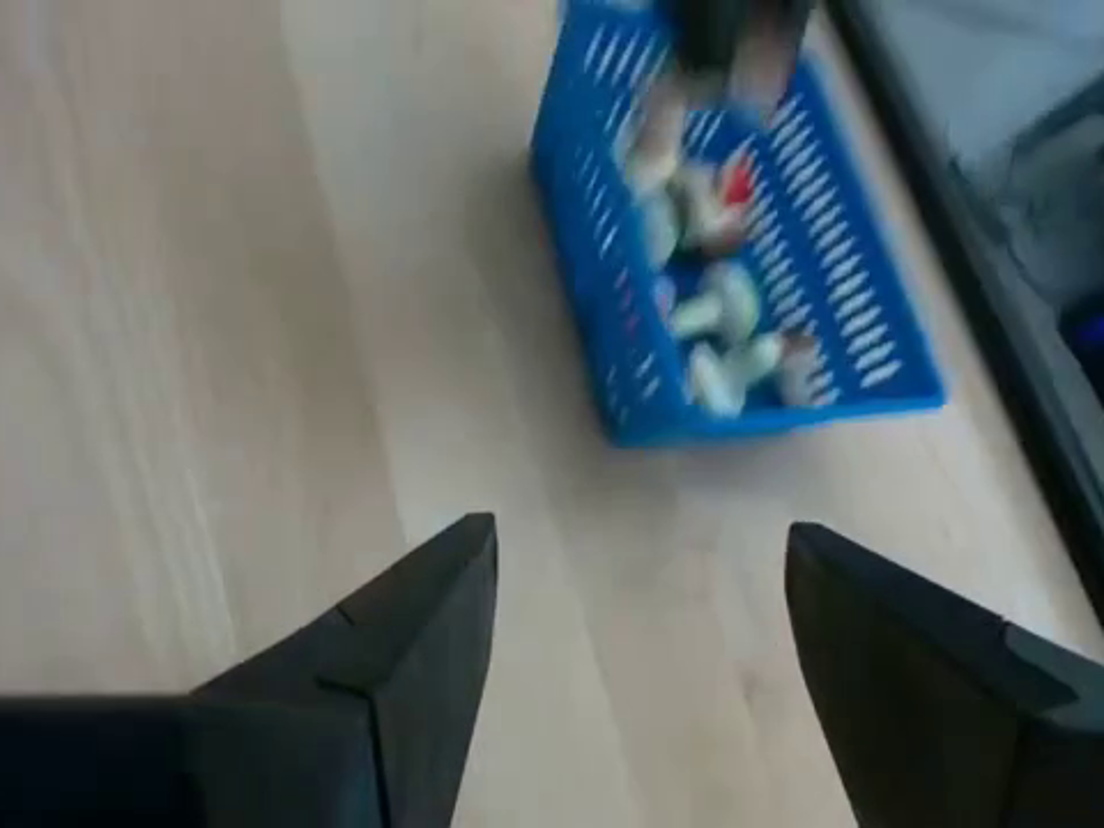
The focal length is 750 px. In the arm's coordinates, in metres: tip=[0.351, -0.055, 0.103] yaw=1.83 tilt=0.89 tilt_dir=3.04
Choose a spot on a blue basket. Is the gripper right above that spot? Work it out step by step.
Blue basket: at (817, 261)
Going straight down, the gripper lands at: (455, 651)
Gap right in the image ≈ 0.121 m
Gap up in the image ≈ 0.146 m
Image right, in the arm's axes = (cos(yaw), sin(yaw)) = (cos(1.83), sin(1.83)) = (-0.256, 0.967)
Image up, in the arm's axes = (-sin(yaw), cos(yaw)) = (-0.967, -0.256)
Move = gap right × image right + gap up × image up = 0.121 × (-0.256, 0.967) + 0.146 × (-0.967, -0.256) = (-0.172, 0.080) m
Goal = tip + move = (0.351, -0.055) + (-0.172, 0.080) = (0.179, 0.025) m
Distance to move = √((-0.172)² + 0.080²) = 0.190 m
Lined up (within 0.02 m)? 0.190 ≥ 0.02, so no
